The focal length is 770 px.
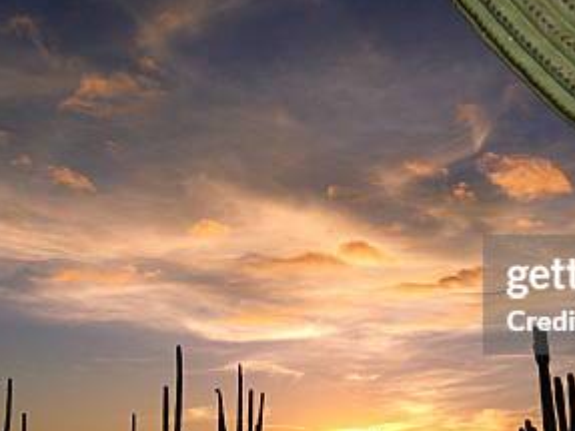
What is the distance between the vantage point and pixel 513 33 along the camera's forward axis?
1.56m

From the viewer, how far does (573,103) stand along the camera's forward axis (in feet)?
4.99

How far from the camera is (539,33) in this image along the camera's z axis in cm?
153

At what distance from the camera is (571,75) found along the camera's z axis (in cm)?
150
